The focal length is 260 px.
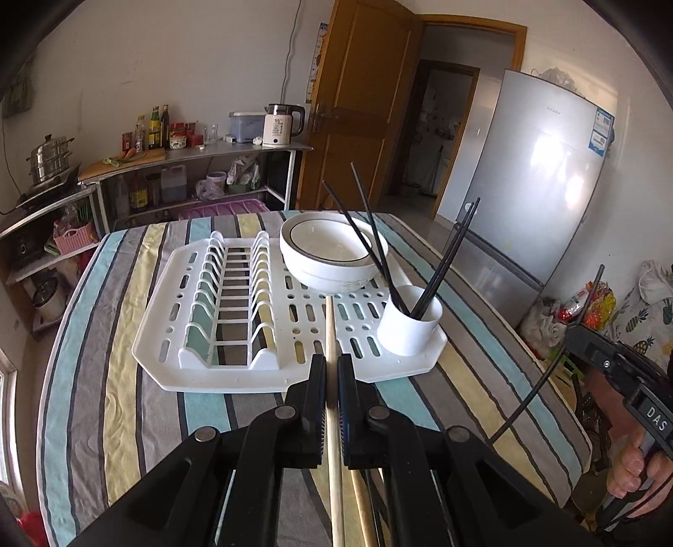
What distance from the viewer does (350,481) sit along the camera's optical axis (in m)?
0.192

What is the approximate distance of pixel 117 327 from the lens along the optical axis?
0.256 metres

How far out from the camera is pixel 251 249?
0.424m

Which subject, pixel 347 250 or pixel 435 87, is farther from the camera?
pixel 435 87

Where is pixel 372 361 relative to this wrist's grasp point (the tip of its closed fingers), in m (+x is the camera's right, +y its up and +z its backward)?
(0.046, -0.043, -0.164)

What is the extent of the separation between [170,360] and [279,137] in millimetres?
1233

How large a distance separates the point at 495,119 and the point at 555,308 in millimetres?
943

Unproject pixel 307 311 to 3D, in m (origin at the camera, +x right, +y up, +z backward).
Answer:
(-0.035, -0.023, -0.347)

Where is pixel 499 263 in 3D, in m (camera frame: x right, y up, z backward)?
(0.682, 0.129, -0.901)

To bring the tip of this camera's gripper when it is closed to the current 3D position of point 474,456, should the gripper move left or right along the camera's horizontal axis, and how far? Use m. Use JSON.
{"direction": "right", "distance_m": 0.040}

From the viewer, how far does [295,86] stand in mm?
1307

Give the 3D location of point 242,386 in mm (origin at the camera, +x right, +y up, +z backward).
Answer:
(-91, -92, -236)

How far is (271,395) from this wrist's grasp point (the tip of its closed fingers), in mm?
151

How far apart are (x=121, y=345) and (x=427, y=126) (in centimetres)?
402.1

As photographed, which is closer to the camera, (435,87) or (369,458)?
(369,458)

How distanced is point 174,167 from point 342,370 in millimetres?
1524

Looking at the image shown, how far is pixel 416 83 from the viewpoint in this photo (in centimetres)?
230.1

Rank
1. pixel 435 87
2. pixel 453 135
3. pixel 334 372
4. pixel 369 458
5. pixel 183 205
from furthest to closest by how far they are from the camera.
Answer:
1. pixel 453 135
2. pixel 435 87
3. pixel 183 205
4. pixel 334 372
5. pixel 369 458

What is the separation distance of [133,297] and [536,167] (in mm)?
1196

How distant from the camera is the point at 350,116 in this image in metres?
1.335

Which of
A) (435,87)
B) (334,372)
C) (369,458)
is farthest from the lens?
(435,87)

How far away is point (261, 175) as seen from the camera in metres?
1.512

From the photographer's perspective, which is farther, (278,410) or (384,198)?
(384,198)

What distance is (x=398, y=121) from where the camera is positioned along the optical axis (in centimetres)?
156.7

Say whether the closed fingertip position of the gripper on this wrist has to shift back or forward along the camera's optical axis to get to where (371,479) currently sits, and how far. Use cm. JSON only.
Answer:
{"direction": "forward", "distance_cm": 6.6}

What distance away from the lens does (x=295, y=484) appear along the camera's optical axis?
183 millimetres

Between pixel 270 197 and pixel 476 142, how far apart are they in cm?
225.6
